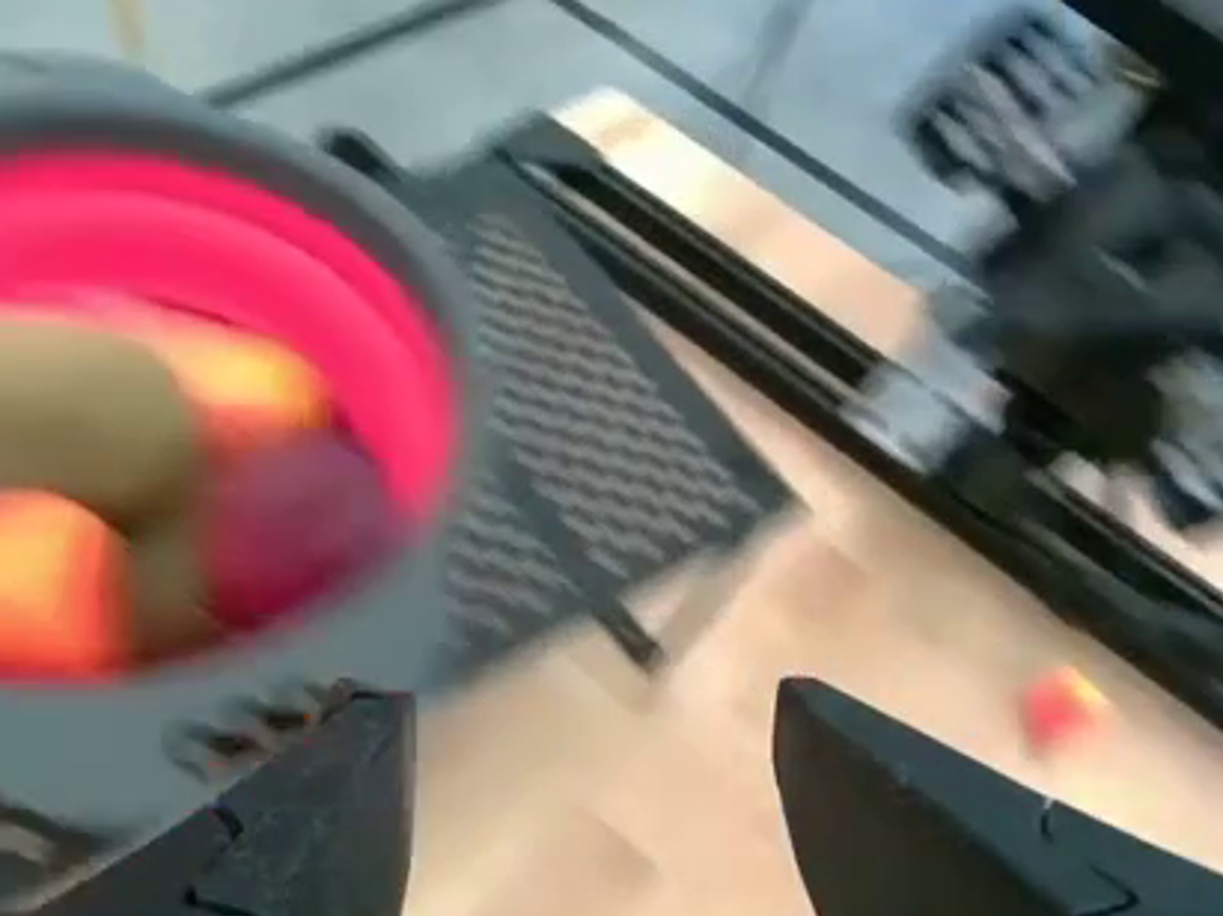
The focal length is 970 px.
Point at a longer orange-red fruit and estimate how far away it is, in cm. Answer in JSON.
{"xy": [28, 560], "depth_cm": 19.9}
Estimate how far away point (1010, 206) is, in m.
0.34
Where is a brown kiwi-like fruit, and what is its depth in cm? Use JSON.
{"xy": [13, 400], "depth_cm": 20.7}
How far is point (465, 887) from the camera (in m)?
0.39
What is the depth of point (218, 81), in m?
2.06
